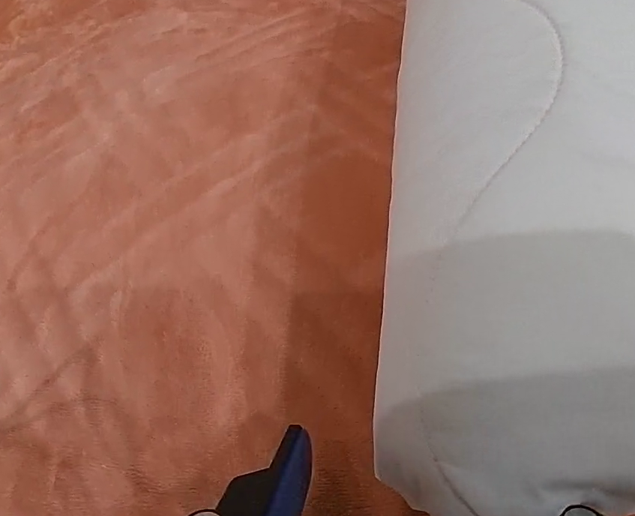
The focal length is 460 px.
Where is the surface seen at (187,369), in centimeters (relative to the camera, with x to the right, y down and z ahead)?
(-4.4, 3.6, 14.8)

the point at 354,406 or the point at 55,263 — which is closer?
the point at 354,406

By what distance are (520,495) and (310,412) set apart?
78 mm

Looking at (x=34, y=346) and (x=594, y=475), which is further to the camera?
(x=34, y=346)

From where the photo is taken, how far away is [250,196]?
19.1cm

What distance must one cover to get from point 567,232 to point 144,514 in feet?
0.45

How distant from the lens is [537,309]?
7.3 cm

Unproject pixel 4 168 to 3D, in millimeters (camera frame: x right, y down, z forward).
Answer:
(-170, -53, 205)

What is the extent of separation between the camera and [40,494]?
12.0 cm

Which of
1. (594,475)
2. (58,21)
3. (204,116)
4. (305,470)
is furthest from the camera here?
(58,21)

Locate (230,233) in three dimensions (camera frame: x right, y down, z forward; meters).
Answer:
(-0.034, -0.010, 0.180)

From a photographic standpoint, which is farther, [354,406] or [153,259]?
[153,259]

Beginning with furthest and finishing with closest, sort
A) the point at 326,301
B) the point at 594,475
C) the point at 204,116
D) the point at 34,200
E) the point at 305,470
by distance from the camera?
the point at 204,116 > the point at 34,200 > the point at 326,301 > the point at 305,470 > the point at 594,475

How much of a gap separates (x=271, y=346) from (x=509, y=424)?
9.5 cm

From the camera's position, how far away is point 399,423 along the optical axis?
3.36 inches

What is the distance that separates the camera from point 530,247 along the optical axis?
2.94 inches

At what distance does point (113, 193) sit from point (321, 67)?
0.429ft

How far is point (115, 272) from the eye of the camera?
170 mm

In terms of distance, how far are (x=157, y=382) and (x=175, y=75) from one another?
0.576ft

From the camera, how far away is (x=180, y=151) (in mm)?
207

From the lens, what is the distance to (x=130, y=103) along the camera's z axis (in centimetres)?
22.8

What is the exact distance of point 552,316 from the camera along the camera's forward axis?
0.07 metres

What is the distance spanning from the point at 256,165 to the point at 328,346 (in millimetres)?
90
